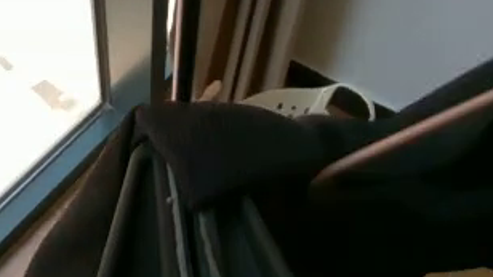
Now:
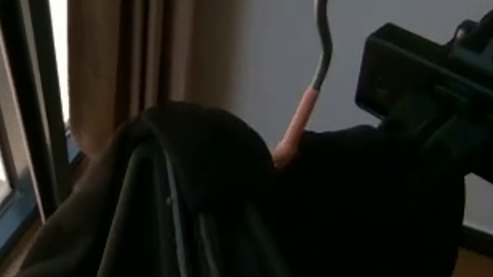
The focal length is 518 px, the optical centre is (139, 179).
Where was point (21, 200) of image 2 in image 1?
[110, 112]
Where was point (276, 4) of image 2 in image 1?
out of view
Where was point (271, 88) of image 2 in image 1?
[388, 32]
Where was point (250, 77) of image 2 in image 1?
[367, 17]
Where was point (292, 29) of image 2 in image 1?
out of view
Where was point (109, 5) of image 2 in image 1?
out of view
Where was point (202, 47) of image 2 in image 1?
out of view
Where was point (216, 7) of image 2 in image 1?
out of view
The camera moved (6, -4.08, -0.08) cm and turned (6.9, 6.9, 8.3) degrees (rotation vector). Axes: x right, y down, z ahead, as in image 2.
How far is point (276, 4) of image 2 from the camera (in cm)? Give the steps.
In image 1: out of view, so can't triangulate
Depth by eye ≈ 123.0 cm
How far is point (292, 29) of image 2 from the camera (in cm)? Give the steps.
In image 1: out of view, so can't triangulate
Depth by eye ≈ 126.0 cm
